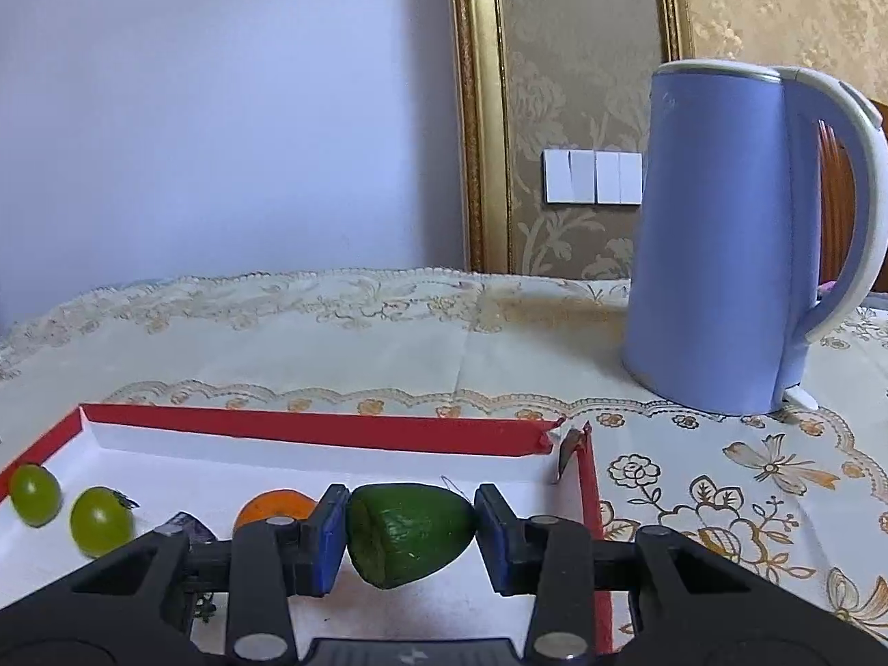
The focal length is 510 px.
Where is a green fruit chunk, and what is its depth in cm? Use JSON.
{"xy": [404, 531], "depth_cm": 11.8}
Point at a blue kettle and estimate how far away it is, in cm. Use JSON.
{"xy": [723, 318], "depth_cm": 27.8}
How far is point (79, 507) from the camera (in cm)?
20.7
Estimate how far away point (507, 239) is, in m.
0.82
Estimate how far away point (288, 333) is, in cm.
47.1
